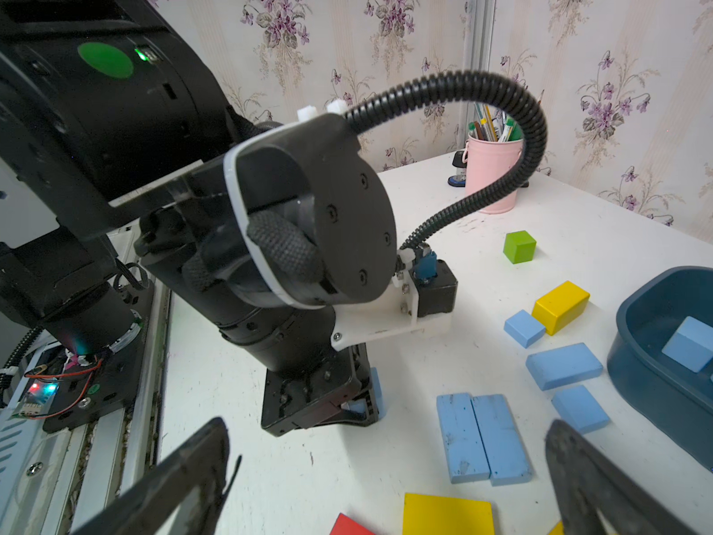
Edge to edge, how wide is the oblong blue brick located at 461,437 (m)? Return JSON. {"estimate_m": 0.030}
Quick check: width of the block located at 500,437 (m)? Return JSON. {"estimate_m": 0.030}
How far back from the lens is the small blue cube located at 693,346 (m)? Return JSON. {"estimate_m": 0.281}
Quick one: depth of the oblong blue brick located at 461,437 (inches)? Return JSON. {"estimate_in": 9.5}
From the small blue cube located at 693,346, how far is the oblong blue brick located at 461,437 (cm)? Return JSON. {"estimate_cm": 23.7}
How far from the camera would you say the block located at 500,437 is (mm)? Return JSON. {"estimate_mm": 241}
